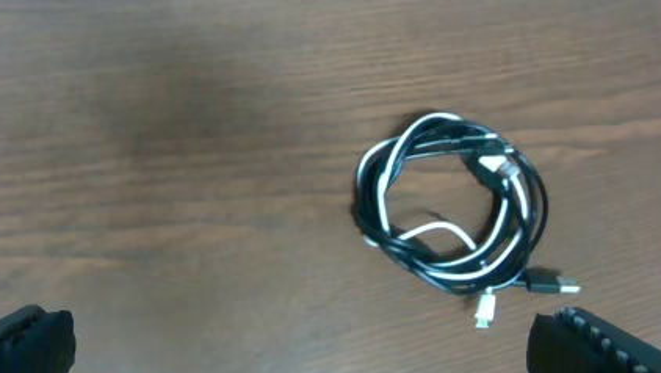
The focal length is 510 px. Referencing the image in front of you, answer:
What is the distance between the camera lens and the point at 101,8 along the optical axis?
1.188ft

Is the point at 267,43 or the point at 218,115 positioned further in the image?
the point at 267,43

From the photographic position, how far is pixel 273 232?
340 mm

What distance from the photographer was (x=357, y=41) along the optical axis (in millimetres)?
400

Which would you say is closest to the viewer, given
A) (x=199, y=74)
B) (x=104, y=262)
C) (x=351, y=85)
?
(x=104, y=262)

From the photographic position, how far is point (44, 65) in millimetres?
340

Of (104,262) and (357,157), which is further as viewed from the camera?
(357,157)

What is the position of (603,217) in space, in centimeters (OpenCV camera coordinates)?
(20.8, 2.3, 39.9)

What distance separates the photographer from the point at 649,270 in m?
0.39

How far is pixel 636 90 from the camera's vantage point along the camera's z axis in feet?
1.46

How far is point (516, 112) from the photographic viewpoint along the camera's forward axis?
0.41 meters

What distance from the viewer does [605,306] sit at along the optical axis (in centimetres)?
37.7

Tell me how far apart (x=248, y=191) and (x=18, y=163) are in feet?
0.49

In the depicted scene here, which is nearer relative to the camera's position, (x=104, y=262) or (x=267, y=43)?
(x=104, y=262)

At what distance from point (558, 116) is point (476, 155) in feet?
0.33

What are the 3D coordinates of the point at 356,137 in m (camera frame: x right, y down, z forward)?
(0.018, -0.037, 0.375)

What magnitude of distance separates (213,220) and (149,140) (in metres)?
0.07

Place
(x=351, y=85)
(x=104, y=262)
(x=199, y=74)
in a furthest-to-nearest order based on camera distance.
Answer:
1. (x=351, y=85)
2. (x=199, y=74)
3. (x=104, y=262)

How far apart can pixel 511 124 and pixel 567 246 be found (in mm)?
101

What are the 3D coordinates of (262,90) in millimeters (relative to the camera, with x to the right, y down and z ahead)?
(-50, -71, 370)

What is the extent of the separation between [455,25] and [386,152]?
0.462 ft

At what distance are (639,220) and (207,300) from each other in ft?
1.08

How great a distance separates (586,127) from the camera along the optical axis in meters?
0.42
